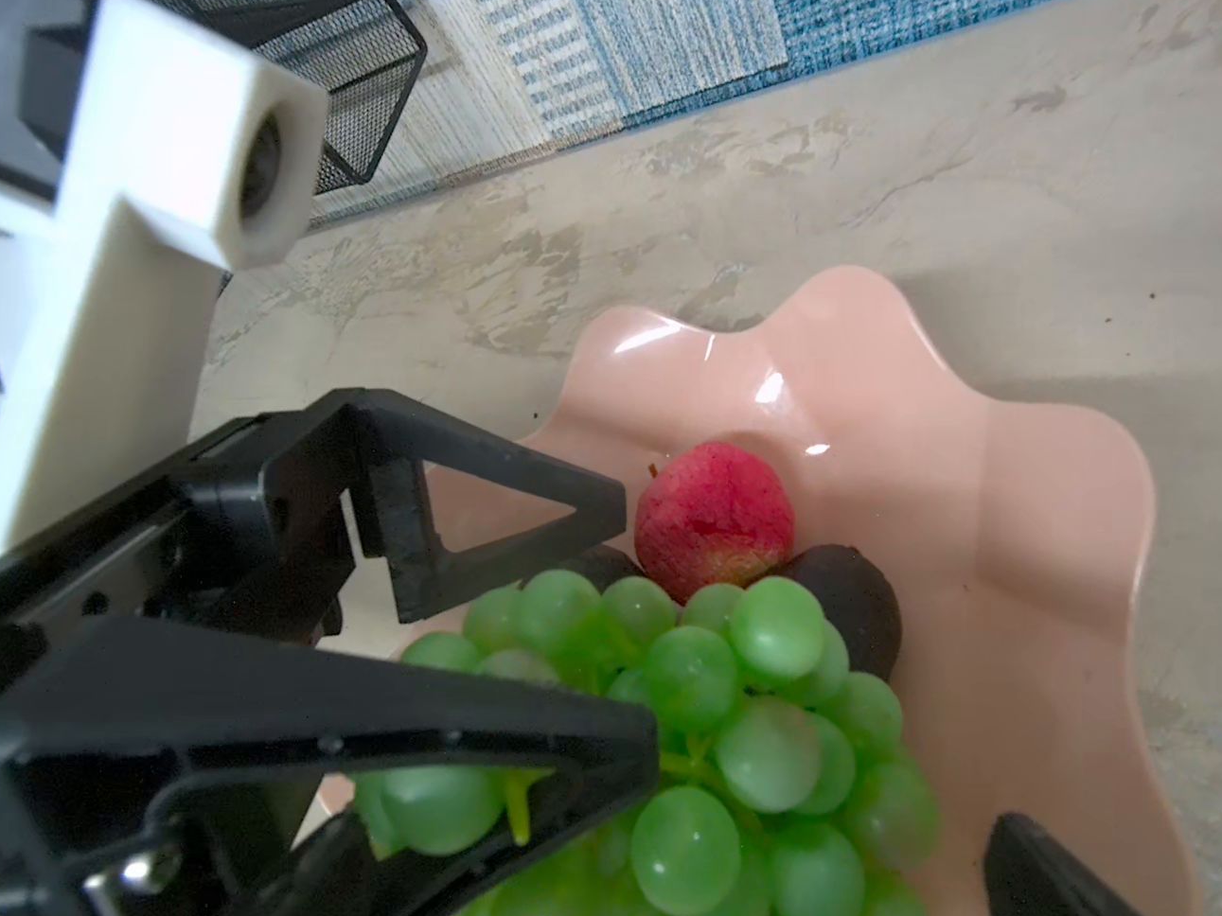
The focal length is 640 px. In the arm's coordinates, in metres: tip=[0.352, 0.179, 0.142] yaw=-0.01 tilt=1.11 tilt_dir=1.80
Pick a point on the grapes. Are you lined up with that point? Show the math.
Grapes: at (767, 756)
Going straight down, the gripper lands at: (718, 872)
Offset right in the picture: about 0.009 m
Offset up in the picture: about 0.018 m
Picture right, in the arm's axes = (cos(yaw), sin(yaw)) = (cos(-0.01), sin(-0.01)) = (1.000, -0.010)
Picture up, in the arm's axes = (-sin(yaw), cos(yaw)) = (0.010, 1.000)
Move = offset right * picture right + offset up * picture up = 0.009 * (1.000, -0.010) + 0.018 * (0.010, 1.000) = (0.009, 0.018) m
New position = tip + move = (0.352, 0.179) + (0.009, 0.018) = (0.361, 0.197) m
Length of the move = sqrt(0.009^2 + 0.018^2) = 0.02012 m
Lined up (within 0.02 m)? 0.02012 >= 0.02, so no
